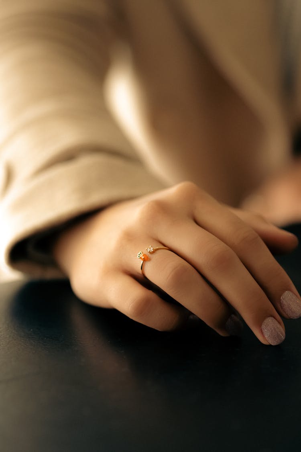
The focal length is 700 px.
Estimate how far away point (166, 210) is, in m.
0.406
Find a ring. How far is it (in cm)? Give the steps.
Location: (147, 257)
Endpoints: (140, 269), (157, 246)
Size in pixels = √((157 - 140)² + (269 - 246)²) = 29 px
Real size ≈ 1.6 cm
Distance = focal length · real size / size in pixels = 700 · 1.6 / 29 = 38.6 cm
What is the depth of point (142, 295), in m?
0.382
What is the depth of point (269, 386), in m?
0.329
